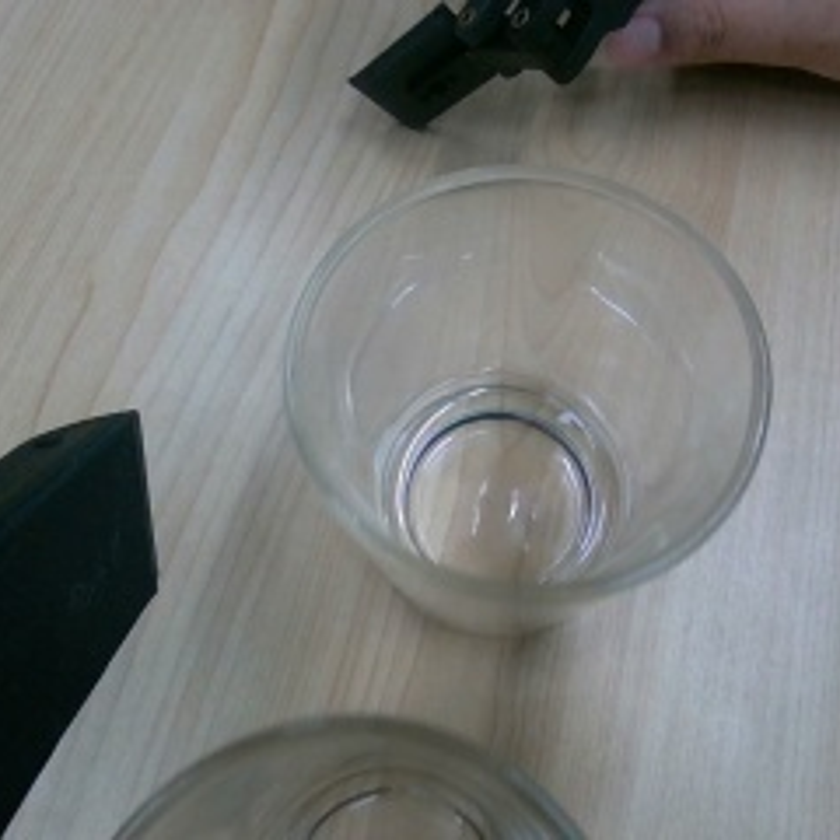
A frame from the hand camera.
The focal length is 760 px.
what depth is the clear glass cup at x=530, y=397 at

197 millimetres.

